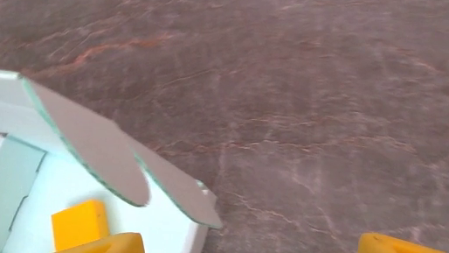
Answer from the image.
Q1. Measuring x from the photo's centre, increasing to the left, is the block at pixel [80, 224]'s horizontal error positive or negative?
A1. Positive

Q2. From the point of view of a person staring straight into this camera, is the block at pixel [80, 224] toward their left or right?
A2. Right

